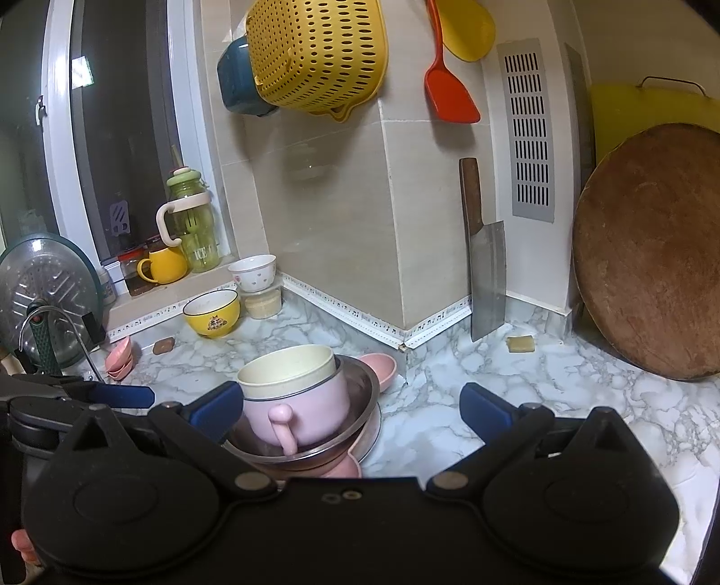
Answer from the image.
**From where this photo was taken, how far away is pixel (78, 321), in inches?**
It's about 22.1 inches away.

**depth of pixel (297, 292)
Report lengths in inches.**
28.5 inches or so.

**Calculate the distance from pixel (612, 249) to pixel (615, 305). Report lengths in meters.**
The distance is about 0.090 meters.

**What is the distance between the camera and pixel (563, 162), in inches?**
Depth: 15.8 inches.

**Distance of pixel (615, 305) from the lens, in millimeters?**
Approximately 400 millimeters.

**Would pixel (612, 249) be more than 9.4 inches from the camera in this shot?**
Yes

